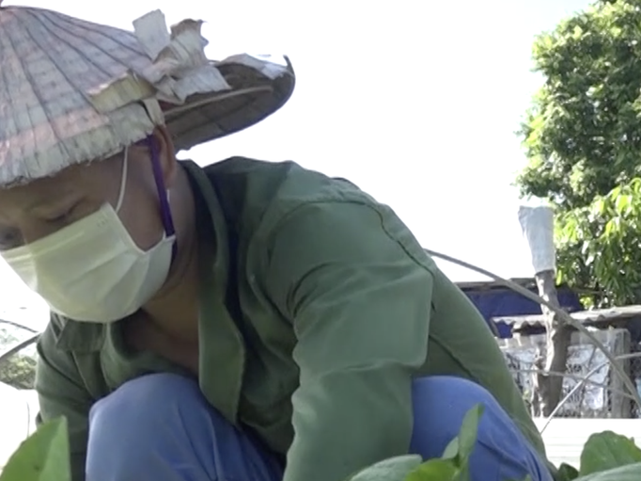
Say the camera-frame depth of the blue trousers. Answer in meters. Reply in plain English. The distance from the camera to the blue trousers is 1.81m.
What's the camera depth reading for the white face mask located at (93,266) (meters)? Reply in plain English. The white face mask located at (93,266) appears at a camera distance of 1.69m.
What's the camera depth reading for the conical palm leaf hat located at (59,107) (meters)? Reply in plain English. The z-distance from the camera to the conical palm leaf hat located at (59,107) is 1.64m.
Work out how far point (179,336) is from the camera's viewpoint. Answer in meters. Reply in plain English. In camera coordinates, point (179,336) has a depth of 1.88m.
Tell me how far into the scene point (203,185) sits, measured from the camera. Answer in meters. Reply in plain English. The camera is separated from point (203,185) by 1.79m.
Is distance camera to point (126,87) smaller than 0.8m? No.
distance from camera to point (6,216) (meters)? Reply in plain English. Looking through the camera, point (6,216) is about 1.67m away.
